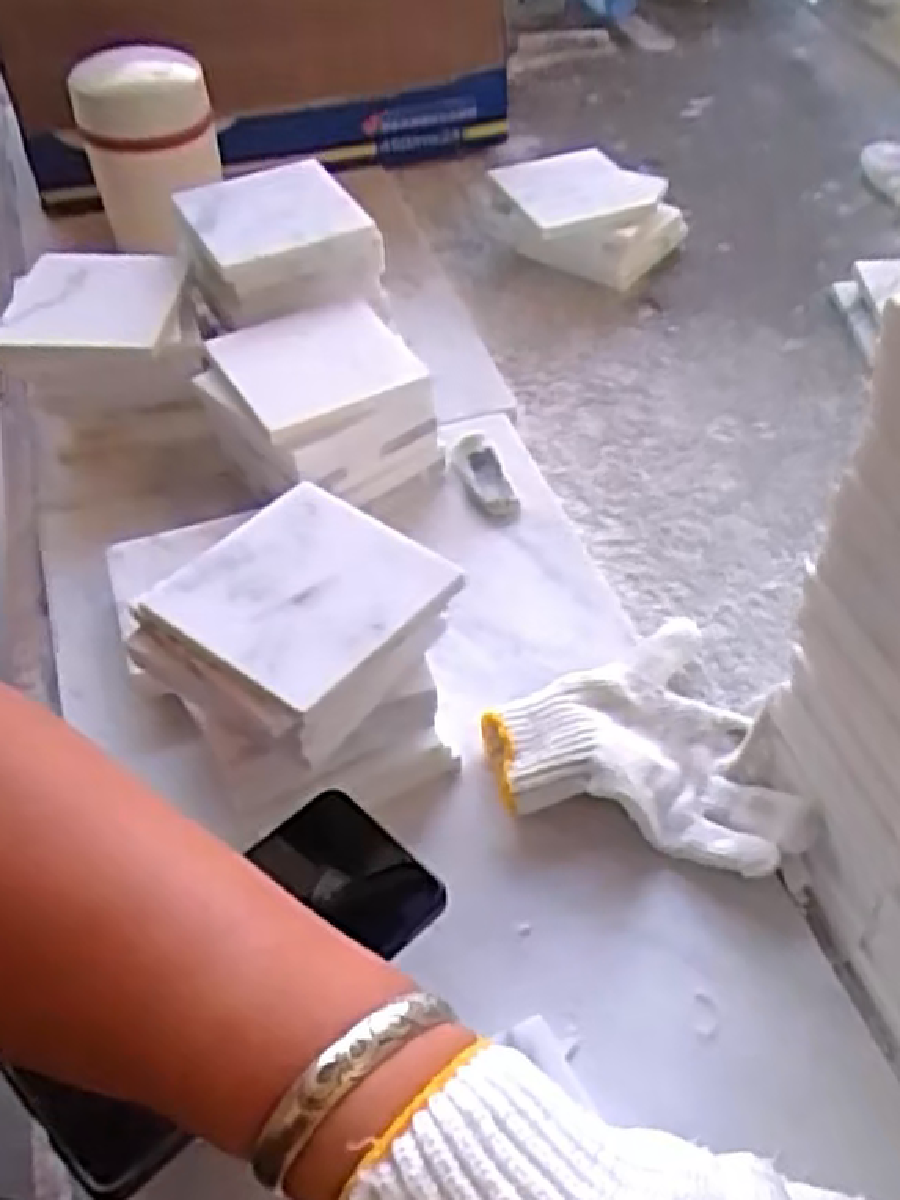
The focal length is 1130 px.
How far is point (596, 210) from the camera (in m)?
0.881
